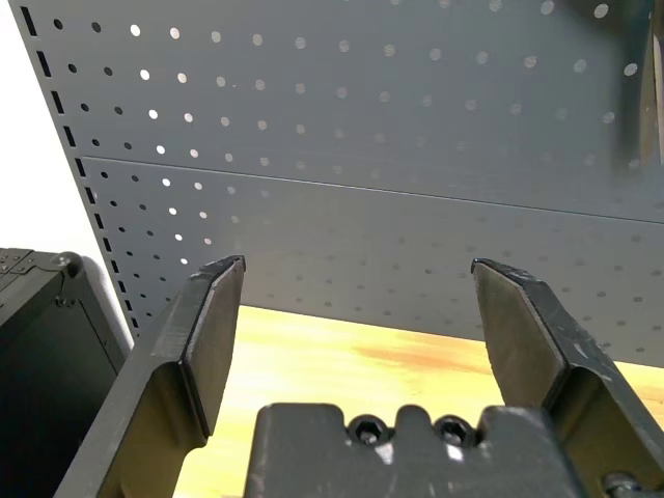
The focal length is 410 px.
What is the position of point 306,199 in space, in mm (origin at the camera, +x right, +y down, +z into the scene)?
(-15, -33, 271)

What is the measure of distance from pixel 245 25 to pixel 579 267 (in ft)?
0.83

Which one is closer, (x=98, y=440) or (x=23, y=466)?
(x=98, y=440)

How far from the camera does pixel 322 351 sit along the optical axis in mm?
311

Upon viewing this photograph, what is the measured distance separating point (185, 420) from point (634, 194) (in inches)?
10.44

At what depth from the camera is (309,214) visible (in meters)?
0.28

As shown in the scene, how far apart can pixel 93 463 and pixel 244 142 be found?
21.8 cm

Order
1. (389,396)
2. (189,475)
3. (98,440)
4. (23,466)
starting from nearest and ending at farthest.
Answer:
(98,440), (189,475), (389,396), (23,466)

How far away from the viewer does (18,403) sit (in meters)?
0.49

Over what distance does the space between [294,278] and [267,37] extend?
0.17 meters

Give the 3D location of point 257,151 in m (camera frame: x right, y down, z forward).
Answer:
(-0.045, -0.061, 0.257)

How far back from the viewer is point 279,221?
11.21 inches

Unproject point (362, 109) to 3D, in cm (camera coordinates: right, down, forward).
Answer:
(1.9, -7.9, 23.2)

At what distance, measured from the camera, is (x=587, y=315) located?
29.5cm

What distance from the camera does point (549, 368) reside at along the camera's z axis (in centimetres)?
8.1

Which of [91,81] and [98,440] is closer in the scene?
[98,440]

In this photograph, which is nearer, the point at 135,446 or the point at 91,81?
the point at 135,446

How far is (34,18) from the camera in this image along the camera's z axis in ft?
0.76

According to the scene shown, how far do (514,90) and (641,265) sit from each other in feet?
0.49

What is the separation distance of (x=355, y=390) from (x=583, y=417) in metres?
0.22

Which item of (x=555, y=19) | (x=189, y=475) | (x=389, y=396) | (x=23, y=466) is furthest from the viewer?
(x=23, y=466)

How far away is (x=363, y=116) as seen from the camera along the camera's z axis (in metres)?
0.23

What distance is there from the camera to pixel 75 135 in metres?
0.27
